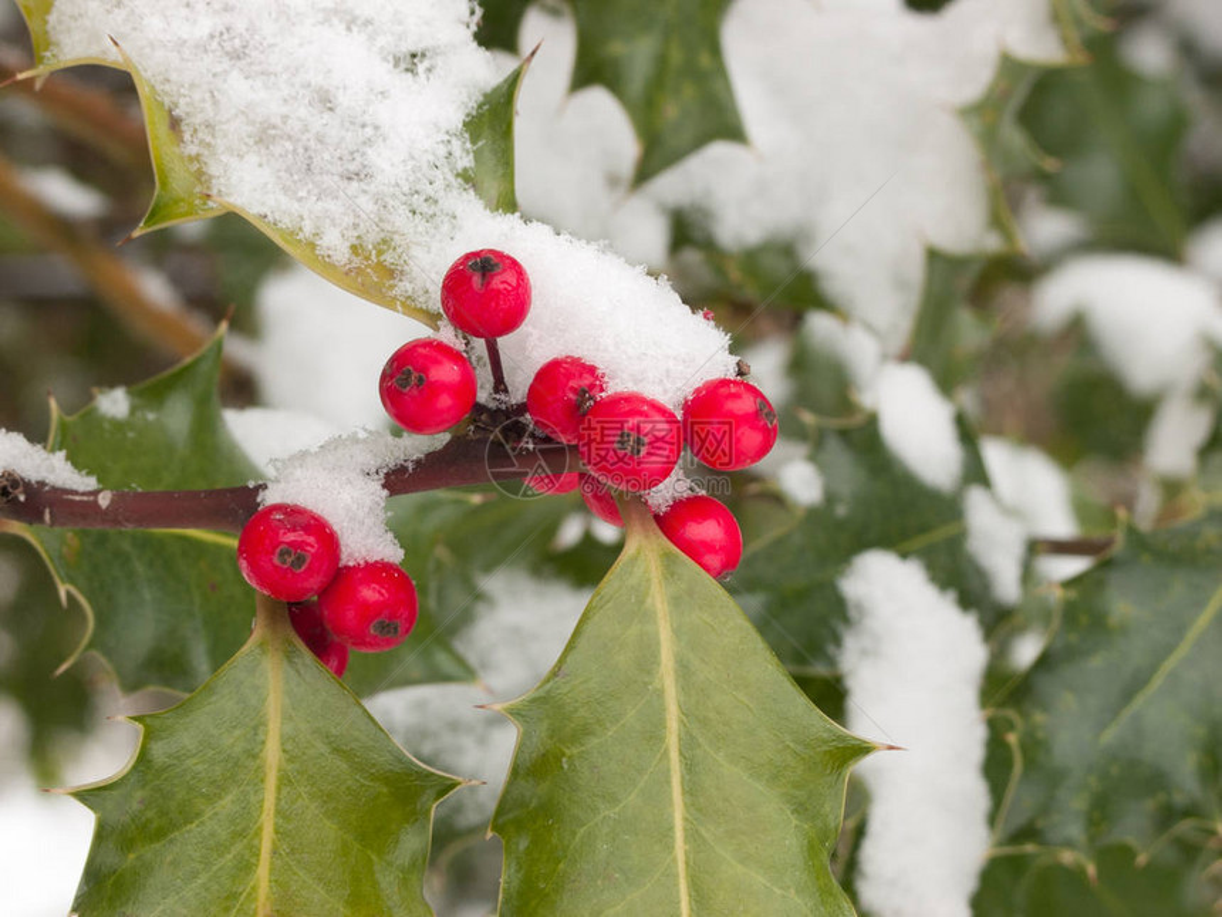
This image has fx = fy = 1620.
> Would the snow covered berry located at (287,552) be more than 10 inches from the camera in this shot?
No.
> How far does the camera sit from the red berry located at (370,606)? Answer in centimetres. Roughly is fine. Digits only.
14
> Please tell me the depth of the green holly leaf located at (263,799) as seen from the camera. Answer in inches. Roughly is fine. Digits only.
5
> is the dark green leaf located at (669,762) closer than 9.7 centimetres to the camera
No.
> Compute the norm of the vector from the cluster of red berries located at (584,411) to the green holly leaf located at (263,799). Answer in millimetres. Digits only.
43
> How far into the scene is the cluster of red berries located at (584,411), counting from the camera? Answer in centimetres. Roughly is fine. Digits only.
13
